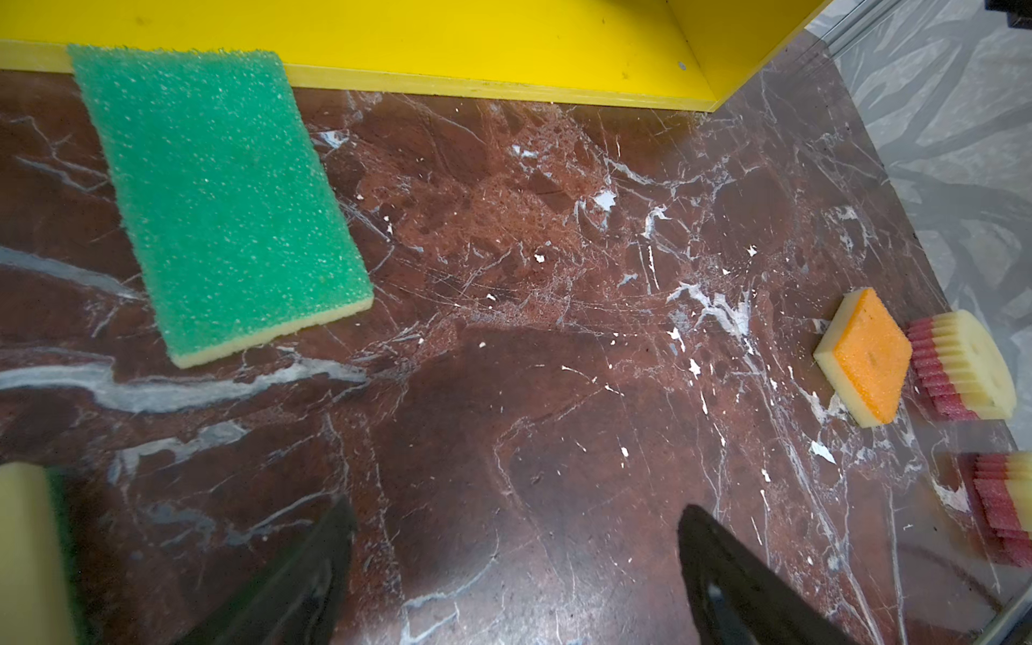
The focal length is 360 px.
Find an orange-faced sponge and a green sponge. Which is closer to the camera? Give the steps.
Orange-faced sponge: at (861, 355), depth ≈ 30.4 cm
Green sponge: at (249, 258), depth ≈ 13.6 cm
Compare the depths: 13.6 < 30.4
Answer: green sponge
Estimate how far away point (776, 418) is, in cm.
26.5
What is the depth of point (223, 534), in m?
0.125
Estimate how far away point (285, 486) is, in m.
0.136
